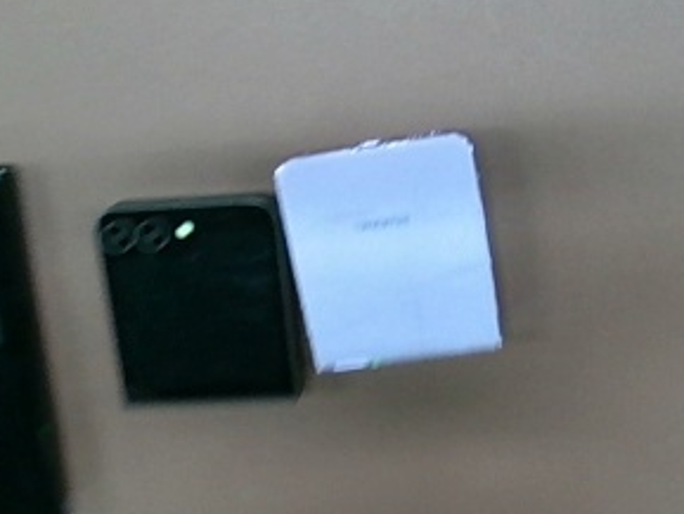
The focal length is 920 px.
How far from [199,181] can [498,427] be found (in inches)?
6.17

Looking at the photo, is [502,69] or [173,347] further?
[173,347]

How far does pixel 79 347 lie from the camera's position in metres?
0.386

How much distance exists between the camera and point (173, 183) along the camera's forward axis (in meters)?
0.364

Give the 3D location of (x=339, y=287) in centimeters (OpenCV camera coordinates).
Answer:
(-0.1, 1.2, 35.2)

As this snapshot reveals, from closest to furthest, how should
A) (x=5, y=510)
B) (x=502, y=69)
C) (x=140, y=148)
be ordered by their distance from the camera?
1. (x=502, y=69)
2. (x=140, y=148)
3. (x=5, y=510)

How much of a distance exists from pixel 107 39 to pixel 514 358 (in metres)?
0.200

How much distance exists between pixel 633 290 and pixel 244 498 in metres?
0.186

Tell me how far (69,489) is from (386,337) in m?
0.162

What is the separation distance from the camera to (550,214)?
351mm

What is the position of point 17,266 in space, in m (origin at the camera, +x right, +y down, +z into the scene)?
(-0.128, 0.004, 0.370)

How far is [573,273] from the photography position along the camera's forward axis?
1.167ft

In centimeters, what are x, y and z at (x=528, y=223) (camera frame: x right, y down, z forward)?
(7.2, -1.3, 35.3)

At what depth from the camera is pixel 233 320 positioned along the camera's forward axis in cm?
36.1

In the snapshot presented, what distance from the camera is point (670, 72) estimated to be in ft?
1.088

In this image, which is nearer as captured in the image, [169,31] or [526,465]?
[169,31]

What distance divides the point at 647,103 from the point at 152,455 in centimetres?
24.8

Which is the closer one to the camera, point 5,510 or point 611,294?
point 611,294

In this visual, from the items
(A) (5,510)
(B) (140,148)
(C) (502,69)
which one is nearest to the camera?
(C) (502,69)

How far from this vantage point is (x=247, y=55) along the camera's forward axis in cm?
34.7

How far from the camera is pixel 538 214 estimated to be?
1.153 feet

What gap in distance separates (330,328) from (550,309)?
0.087m

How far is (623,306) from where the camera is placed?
0.357 metres
